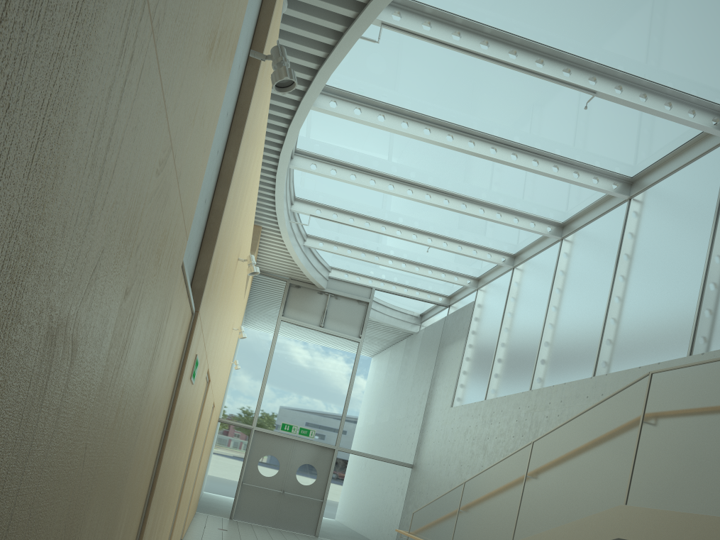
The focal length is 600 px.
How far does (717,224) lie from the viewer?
685 centimetres

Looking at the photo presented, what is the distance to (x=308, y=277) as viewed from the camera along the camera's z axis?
1387cm

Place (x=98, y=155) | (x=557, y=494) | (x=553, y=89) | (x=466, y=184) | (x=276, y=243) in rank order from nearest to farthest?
1. (x=98, y=155)
2. (x=557, y=494)
3. (x=553, y=89)
4. (x=466, y=184)
5. (x=276, y=243)

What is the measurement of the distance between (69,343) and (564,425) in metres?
5.01

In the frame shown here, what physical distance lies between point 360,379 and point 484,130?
289 inches

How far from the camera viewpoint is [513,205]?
1013cm

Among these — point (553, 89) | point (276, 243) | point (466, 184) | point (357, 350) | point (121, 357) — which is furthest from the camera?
point (357, 350)

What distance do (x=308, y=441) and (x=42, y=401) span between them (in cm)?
1307

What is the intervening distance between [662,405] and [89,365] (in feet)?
13.4

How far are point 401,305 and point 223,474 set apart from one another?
19.1 feet

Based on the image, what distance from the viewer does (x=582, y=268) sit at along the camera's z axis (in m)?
9.39

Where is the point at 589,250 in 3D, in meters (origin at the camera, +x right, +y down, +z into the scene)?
(3.40, -0.25, 9.37)

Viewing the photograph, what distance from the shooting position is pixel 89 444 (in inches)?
50.8

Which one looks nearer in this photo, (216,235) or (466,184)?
(216,235)

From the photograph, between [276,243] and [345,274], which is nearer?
[276,243]

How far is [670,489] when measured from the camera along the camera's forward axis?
374 centimetres

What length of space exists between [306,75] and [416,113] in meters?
1.74

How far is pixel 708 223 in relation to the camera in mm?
7001

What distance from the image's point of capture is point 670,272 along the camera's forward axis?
23.9 ft

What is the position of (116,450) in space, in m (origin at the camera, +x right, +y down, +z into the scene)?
(-0.69, 0.49, 1.64)

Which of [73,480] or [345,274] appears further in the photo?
[345,274]

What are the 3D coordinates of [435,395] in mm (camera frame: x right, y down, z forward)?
(1779, 2850, 13905)

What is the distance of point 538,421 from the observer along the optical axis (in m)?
8.85
